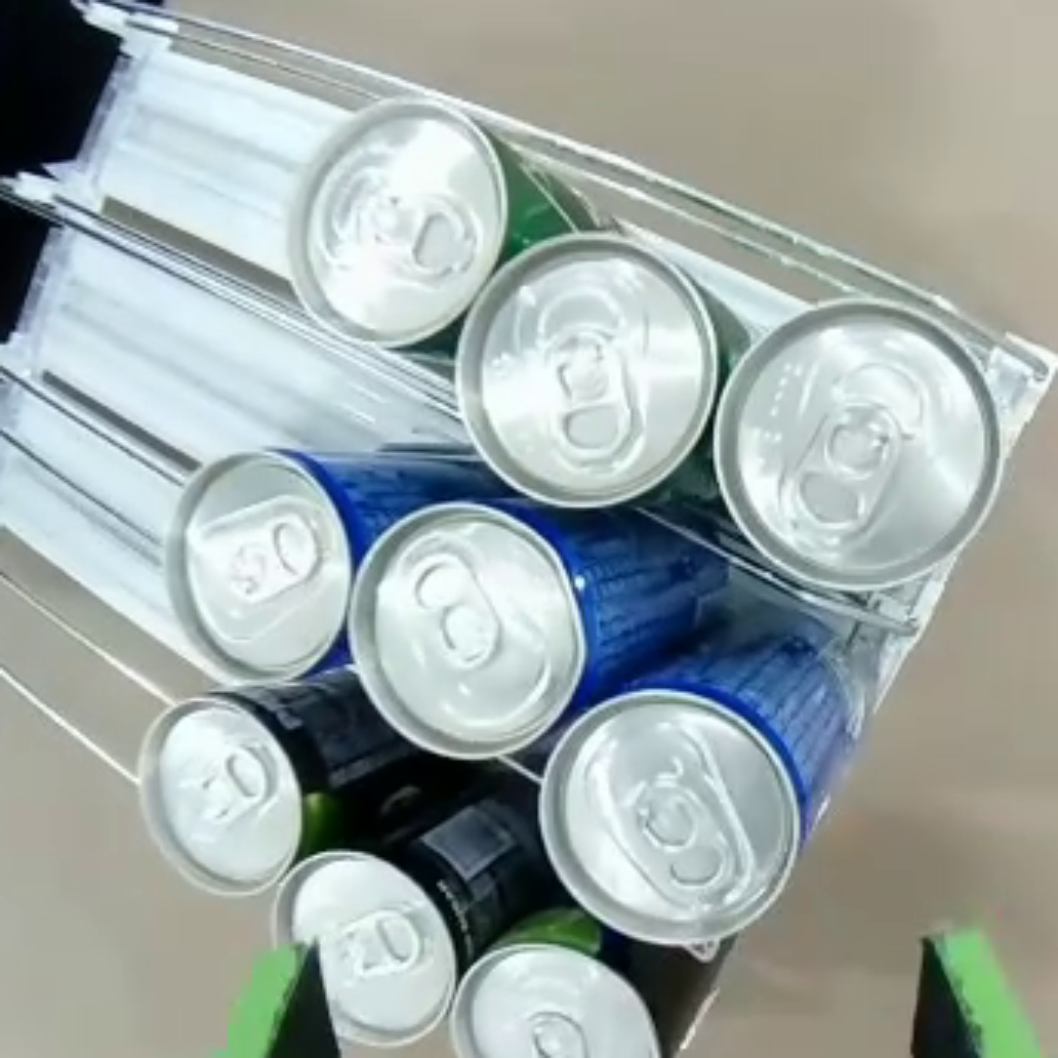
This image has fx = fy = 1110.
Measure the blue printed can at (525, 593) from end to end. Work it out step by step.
Actual span ≈ 7.5 cm
Opposite edges: (370, 696), (642, 517)
Span in the image = √((642 - 370)² + (696 - 517)²) = 326 px
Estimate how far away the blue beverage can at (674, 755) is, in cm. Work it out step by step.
Actual span ≈ 4.7 cm
Opposite edges: (592, 714), (812, 824)
Span in the image = √((812 - 592)² + (824 - 714)²) = 246 px
Depth = focal length · actual span / span in the image = 1110 · 4.7 / 246 = 21.2 cm
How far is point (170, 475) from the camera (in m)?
0.398
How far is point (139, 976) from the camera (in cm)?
44.7
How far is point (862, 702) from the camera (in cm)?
33.1
